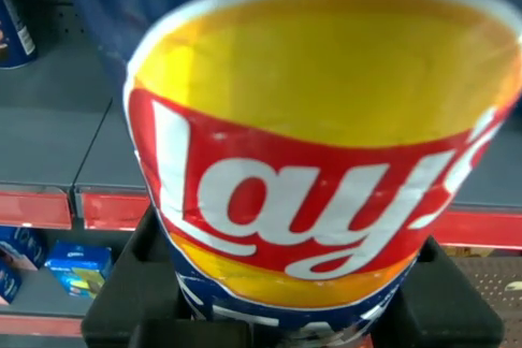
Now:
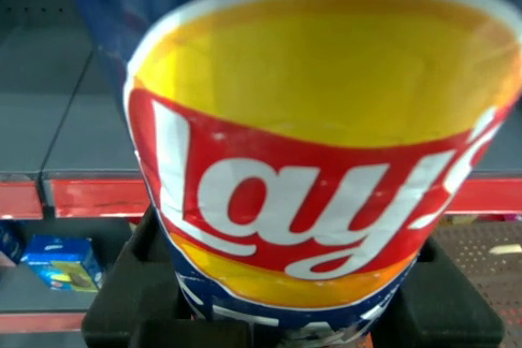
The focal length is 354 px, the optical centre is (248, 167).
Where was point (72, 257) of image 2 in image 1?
[92, 265]
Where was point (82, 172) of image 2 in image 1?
[110, 188]
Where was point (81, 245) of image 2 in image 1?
[101, 254]
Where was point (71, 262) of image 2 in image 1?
[91, 270]
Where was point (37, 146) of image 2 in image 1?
[70, 161]
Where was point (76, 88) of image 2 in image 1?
[109, 107]
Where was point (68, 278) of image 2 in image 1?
[86, 285]
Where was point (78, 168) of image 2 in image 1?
[107, 183]
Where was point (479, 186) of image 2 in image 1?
[496, 220]
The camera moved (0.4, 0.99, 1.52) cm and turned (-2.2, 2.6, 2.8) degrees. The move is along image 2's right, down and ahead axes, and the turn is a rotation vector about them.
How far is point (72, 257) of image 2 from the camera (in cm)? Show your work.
In image 1: (92, 265)
Lens distortion: small
Without the rotation = (92, 265) rotated by (2.2, -2.6, -2.8) degrees = (79, 260)
Parallax in x = 79 − 72 = 7 px, too small to triangulate
Depth by eye ≈ 56.6 cm
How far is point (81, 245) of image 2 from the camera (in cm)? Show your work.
In image 1: (101, 254)
Lens distortion: small
Without the rotation = (101, 254) rotated by (2.2, -2.6, -2.8) degrees = (87, 249)
Parallax in x = 87 − 81 = 6 px, too small to triangulate
Depth by eye ≈ 58.0 cm
